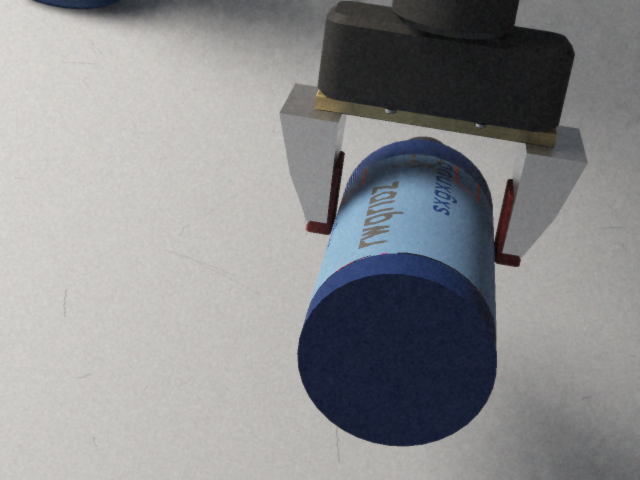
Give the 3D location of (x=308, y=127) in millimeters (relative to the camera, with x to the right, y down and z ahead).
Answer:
(-4, -42, 406)

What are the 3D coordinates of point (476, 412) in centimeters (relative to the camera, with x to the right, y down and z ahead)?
(5.2, 5.7, 36.1)

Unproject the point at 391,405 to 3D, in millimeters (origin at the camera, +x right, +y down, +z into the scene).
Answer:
(24, 56, 365)

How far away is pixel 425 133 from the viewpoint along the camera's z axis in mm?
729

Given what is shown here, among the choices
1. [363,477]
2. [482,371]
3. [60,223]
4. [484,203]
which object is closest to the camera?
[482,371]

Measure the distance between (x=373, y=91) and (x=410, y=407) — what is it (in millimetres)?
118

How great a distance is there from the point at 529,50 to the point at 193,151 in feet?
0.947

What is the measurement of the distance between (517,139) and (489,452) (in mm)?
194

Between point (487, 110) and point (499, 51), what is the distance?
2.2 cm

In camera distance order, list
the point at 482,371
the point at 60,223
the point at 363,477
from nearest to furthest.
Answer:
the point at 482,371 → the point at 363,477 → the point at 60,223

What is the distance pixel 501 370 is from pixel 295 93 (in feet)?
0.749

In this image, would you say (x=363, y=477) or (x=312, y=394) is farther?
(x=363, y=477)

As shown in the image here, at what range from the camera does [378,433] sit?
37.0 cm

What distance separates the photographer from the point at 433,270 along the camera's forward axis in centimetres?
35.0

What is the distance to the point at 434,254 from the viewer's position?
361mm

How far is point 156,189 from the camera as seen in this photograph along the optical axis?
600 mm

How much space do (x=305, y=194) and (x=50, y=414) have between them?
15.3 centimetres

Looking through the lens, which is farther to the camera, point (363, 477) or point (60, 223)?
point (60, 223)

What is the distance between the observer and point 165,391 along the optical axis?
50.1cm

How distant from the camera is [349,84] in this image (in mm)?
401

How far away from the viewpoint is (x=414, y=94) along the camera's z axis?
40.0 cm

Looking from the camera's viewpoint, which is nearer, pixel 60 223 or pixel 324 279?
pixel 324 279

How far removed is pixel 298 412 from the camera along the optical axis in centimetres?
51.7
